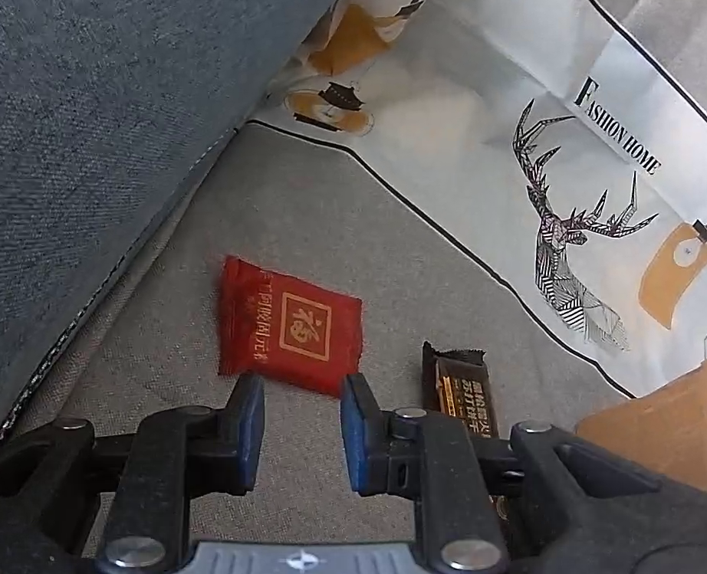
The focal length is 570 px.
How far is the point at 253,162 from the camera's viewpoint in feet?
1.062

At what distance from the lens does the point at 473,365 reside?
32.0cm

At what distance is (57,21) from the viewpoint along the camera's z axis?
9.4cm

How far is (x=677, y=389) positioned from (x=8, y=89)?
366mm

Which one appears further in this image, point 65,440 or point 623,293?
point 623,293

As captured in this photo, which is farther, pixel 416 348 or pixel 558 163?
pixel 558 163

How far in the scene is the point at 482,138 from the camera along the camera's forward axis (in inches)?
18.84

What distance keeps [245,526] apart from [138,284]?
116 millimetres

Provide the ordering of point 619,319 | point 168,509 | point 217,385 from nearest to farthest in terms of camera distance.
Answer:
point 168,509 → point 217,385 → point 619,319

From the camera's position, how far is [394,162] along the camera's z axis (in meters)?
0.387

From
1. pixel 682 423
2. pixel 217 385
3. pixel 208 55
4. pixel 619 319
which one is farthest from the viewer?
pixel 619 319

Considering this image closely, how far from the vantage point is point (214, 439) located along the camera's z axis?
0.097 metres

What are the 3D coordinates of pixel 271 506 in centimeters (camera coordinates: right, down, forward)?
(-3.3, 9.3, 22.6)

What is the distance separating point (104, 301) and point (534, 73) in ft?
1.272

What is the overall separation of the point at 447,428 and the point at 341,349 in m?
0.178

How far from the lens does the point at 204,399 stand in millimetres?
234

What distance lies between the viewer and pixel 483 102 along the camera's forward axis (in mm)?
466

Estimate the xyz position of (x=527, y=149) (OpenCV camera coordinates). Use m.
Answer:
(0.161, -0.124, 0.496)

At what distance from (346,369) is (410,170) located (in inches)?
6.88

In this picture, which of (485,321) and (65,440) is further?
(485,321)

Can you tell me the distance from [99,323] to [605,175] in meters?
0.472

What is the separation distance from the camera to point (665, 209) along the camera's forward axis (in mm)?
517

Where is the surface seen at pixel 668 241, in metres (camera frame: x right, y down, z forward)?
(0.330, -0.042, 0.530)
